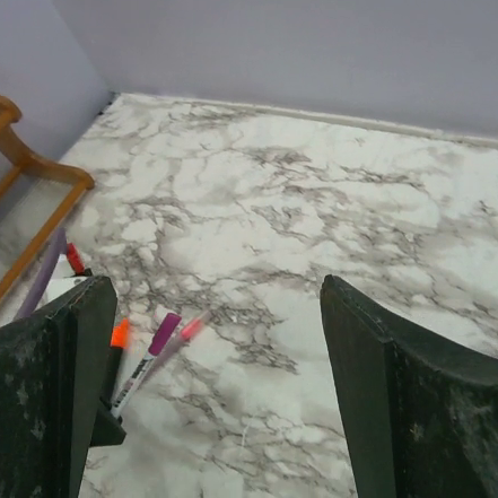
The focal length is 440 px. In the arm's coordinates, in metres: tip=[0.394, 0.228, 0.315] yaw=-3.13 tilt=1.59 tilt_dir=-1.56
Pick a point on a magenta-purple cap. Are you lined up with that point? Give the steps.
Magenta-purple cap: at (173, 320)
Going straight down, the gripper lands at: (337, 479)
Offset right in the picture ≈ -0.148 m
Offset up in the picture ≈ 0.159 m
Picture right, in the arm's axes = (cos(yaw), sin(yaw)) = (cos(-3.13), sin(-3.13)) = (-1.000, -0.012)
Picture up, in the arm's axes = (-sin(yaw), cos(yaw)) = (0.012, -1.000)
Move = offset right * picture right + offset up * picture up = -0.148 * (-1.000, -0.012) + 0.159 * (0.012, -1.000) = (0.150, -0.157) m
New position = tip + move = (0.394, 0.228) + (0.150, -0.157) = (0.544, 0.071) m
Length of the move = sqrt(0.150^2 + (-0.157)^2) = 0.217 m
Lined up (within 0.02 m)? 0.217 >= 0.02, so no
